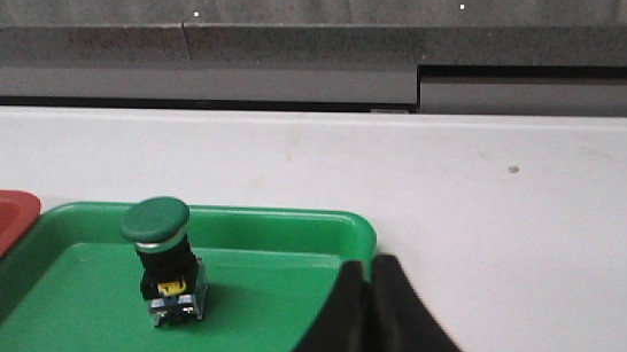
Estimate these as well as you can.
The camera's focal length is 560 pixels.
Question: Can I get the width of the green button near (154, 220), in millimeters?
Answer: 36 mm, roughly.

